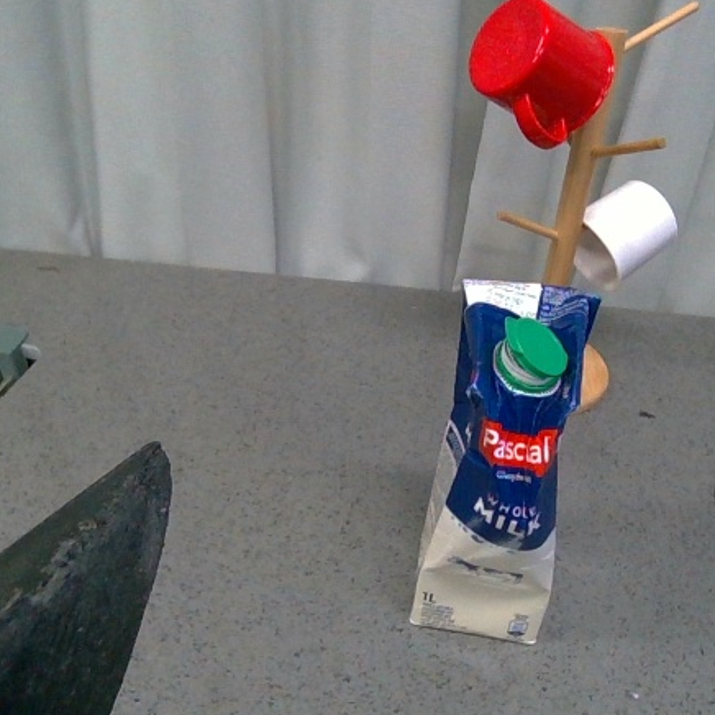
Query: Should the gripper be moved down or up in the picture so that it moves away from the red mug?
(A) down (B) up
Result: (A)
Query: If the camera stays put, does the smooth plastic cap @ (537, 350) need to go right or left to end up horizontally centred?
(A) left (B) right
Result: (A)
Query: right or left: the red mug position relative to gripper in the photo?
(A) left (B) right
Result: (B)
